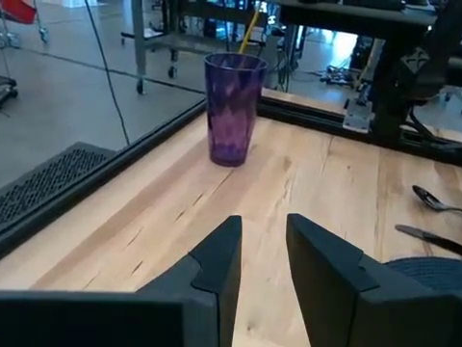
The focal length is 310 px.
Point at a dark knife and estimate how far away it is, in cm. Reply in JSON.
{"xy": [430, 237], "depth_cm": 40.7}
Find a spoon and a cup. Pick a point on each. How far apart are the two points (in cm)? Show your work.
Spoon: at (430, 200), depth ≈ 46.3 cm
Cup: at (236, 71), depth ≈ 40.8 cm
Difference across the image ≈ 33.9 cm
Depth difference = 46.3 − 40.8 = 5.5 cm
Distance = √(difference across the image² + depth difference²) = √(33.9² + 5.5²) = 34.3 cm
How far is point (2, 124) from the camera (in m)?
2.15
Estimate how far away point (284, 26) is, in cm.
95.9
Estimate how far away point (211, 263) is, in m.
0.07
